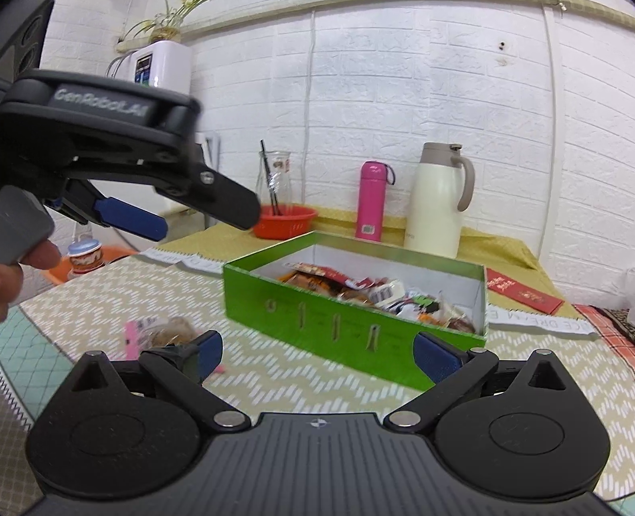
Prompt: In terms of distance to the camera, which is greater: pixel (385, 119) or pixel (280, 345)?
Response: pixel (385, 119)

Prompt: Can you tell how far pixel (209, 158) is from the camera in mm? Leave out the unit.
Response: 859

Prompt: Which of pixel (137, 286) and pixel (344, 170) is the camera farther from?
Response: pixel (344, 170)

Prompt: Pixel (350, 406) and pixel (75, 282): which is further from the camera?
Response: pixel (75, 282)

